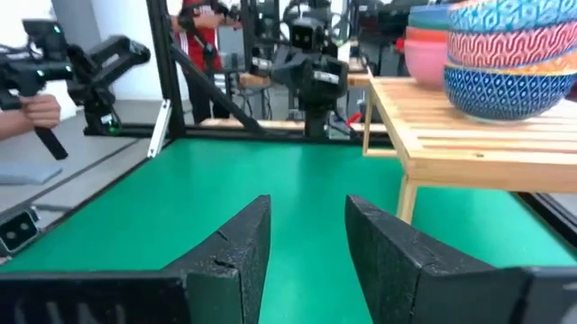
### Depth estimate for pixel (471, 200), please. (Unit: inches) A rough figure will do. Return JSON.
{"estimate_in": 19}

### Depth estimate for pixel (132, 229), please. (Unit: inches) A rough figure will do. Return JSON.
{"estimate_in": 17}

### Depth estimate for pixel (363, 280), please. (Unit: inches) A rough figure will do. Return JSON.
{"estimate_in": 4}

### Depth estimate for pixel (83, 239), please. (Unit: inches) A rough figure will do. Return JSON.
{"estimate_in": 16}

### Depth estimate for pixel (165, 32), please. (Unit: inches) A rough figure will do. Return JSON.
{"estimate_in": 26}

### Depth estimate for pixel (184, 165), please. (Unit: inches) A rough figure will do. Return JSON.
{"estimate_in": 25}

